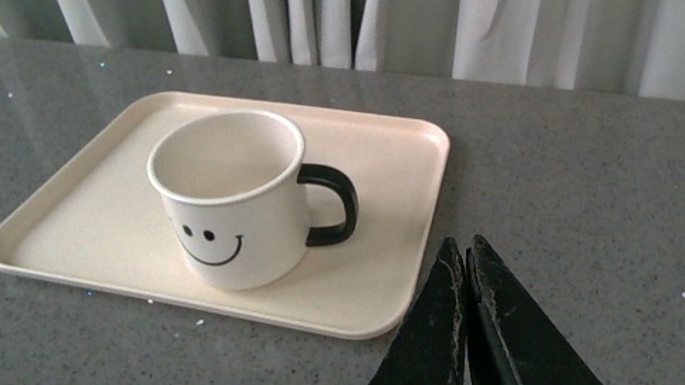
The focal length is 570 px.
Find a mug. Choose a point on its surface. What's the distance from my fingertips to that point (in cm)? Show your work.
Where the fingertips would meet: at (462, 253), depth ~ 10.0 cm
Mug: at (229, 175), depth ~ 38.2 cm
Forward = object depth - fingertip depth = 38.2 - 10.0 = 28.2 cm
Right of the fingertips ~ -13.5 cm
Down from the fingertips ~ 1.1 cm
Total distance = sqrt(forward**2 + right**2 + down**2) = sqrt(28.2**2 + (-13.5)**2 + 1.1**2) = 31.3 cm
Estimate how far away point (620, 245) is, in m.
0.405
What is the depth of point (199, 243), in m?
0.336
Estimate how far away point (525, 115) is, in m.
0.542
